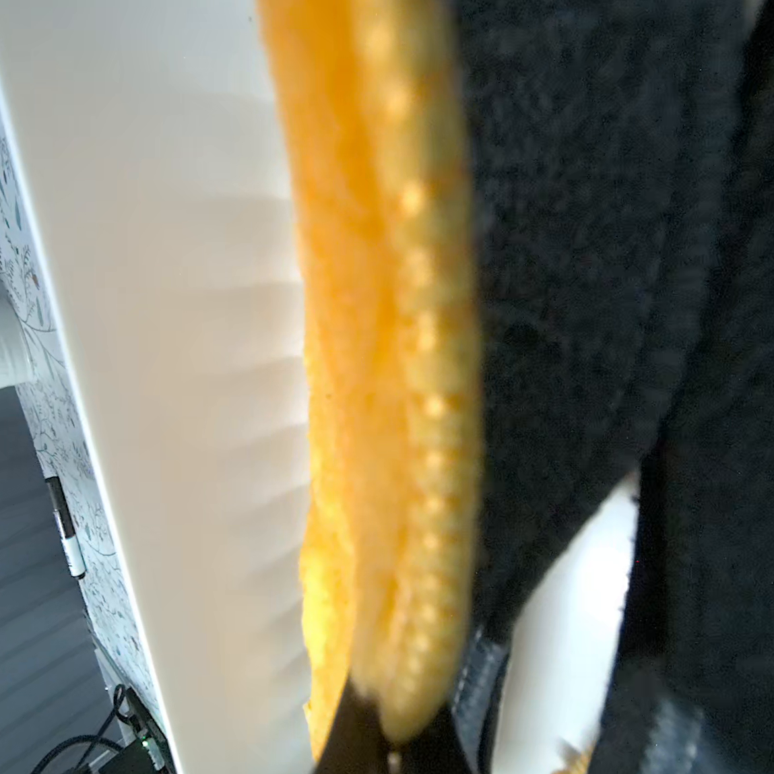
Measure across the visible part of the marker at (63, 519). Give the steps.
Real span: about 14.2 cm
Endpoints: (52, 477), (80, 579)
Span in pixels = sqrt((80 - 52)^2 + (579 - 477)^2) = 106 px
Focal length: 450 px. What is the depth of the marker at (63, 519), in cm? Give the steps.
Distance from the camera = focal length * real span / span in pixels = 450 * 14.2 / 106 = 60.3 cm
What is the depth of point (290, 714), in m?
0.178
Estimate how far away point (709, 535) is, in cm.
6.2
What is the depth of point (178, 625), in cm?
13.8
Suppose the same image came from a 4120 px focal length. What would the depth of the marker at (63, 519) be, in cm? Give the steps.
Distance from the camera = focal length * real span / span in pixels = 4120 * 14.2 / 106 = 551.9 cm
